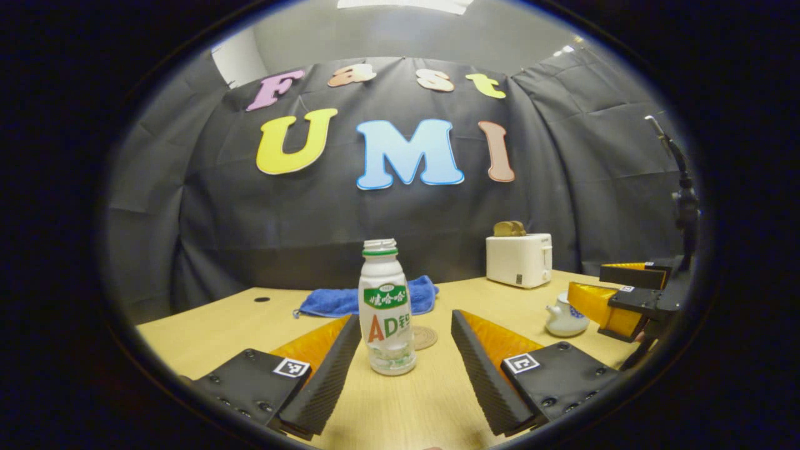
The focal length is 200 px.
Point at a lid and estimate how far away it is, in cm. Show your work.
Pixel: (379, 247)
Opposite edges: (364, 248), (396, 246)
Apparent size = sqrt((396 - 364)^2 + (248 - 246)^2) = 32 px
Physical size: about 3.5 cm
Depth = focal length * physical size / apparent size = 200 * 3.5 / 32 = 21.9 cm
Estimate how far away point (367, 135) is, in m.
0.653
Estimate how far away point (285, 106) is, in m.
0.647
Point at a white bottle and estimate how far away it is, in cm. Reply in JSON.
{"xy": [384, 299], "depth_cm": 20.0}
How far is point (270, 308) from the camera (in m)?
0.446
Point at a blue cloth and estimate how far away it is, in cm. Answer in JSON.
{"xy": [329, 302], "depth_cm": 44.1}
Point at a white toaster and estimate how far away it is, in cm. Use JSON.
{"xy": [517, 254], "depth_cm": 50.1}
